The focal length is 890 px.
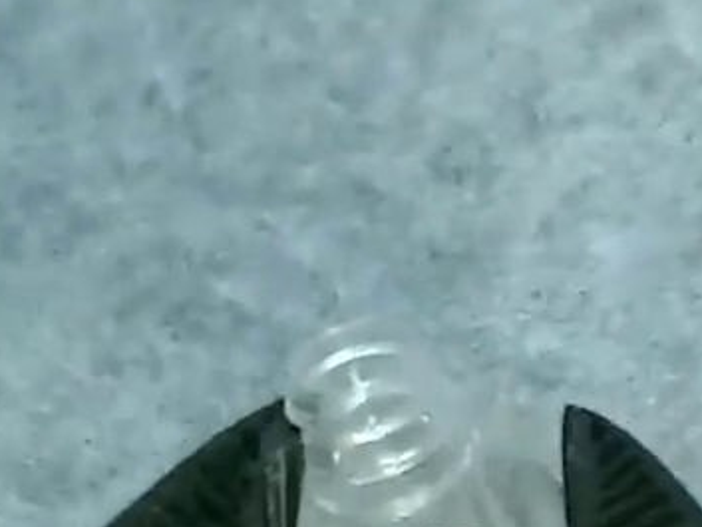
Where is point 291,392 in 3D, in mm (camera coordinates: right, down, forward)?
(-9, 20, 140)

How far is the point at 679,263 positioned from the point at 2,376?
10.4 cm

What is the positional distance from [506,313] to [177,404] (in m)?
0.053

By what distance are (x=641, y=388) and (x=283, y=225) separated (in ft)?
0.195

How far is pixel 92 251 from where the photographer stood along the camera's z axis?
0.134m

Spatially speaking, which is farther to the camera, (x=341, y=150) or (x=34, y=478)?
(x=34, y=478)

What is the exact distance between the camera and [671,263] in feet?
0.413

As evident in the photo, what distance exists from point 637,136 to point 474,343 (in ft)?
0.126

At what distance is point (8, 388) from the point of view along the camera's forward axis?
0.145 m

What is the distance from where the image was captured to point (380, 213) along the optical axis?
0.417 feet

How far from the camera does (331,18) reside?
0.117 m

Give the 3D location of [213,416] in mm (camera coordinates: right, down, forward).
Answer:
(-22, 24, 143)

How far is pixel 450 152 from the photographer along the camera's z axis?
123 millimetres

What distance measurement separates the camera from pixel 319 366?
0.450 ft

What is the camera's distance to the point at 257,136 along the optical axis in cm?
12.4

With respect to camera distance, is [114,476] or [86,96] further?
[114,476]

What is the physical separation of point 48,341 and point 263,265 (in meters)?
0.036

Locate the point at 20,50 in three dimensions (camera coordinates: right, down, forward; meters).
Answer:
(-0.044, -0.028, 0.123)

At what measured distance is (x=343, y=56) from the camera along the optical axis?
0.119 m
